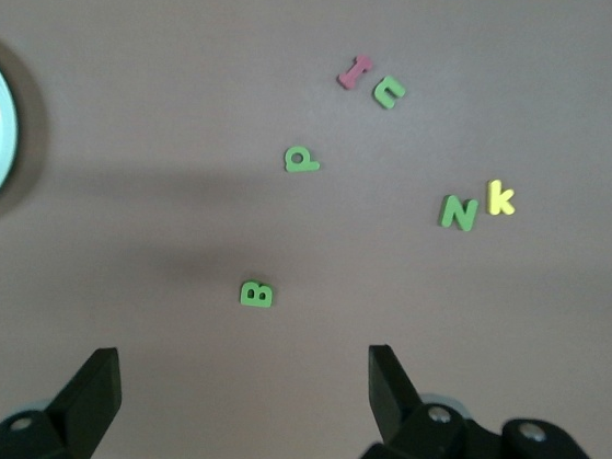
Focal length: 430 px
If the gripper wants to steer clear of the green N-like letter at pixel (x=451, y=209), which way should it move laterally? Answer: left
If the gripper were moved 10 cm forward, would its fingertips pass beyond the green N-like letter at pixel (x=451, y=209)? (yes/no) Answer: no
